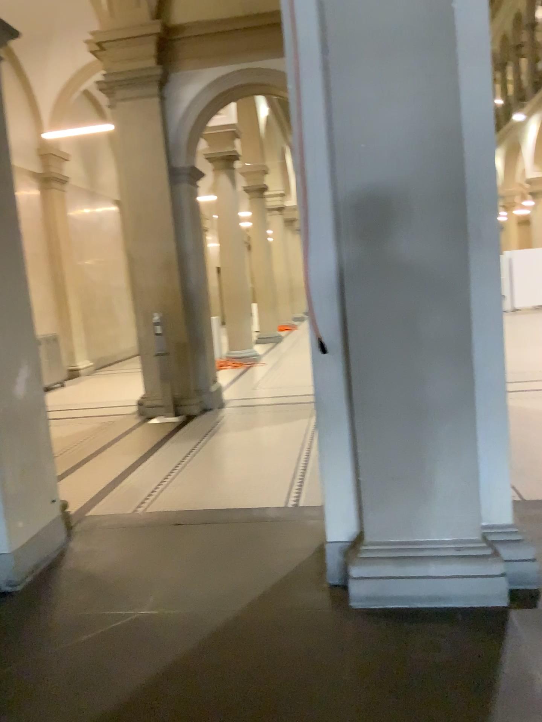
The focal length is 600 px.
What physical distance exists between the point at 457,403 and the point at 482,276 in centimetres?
61

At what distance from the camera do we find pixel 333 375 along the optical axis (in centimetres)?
294

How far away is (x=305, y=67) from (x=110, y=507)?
3244mm

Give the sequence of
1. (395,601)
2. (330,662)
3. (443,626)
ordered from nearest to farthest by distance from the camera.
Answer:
(330,662) → (443,626) → (395,601)

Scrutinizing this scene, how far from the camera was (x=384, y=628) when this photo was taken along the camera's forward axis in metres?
2.65

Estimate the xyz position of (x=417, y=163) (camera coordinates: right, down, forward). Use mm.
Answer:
(652, -836, 2650)

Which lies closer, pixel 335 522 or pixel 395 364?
pixel 395 364

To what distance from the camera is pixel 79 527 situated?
4.13 meters

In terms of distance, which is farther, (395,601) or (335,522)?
(335,522)

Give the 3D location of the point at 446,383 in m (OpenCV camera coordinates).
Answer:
(0.81, 0.14, 2.76)

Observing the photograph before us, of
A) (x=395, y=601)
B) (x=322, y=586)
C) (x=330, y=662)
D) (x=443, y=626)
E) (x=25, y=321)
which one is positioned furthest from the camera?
(x=25, y=321)

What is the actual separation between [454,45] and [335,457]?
1.95m

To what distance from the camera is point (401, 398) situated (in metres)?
2.79

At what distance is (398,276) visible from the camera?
2721 millimetres

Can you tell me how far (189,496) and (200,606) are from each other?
1571 mm

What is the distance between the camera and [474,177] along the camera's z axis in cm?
273

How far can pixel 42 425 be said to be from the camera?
12.3 ft

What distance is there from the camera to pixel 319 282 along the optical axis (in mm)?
2914

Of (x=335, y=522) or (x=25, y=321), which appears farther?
(x=25, y=321)

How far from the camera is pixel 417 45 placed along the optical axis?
8.49ft

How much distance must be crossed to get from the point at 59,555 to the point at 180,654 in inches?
58.1

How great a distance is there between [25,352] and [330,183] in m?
2.07

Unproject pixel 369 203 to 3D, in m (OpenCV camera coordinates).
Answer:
(0.45, -0.67, 2.70)
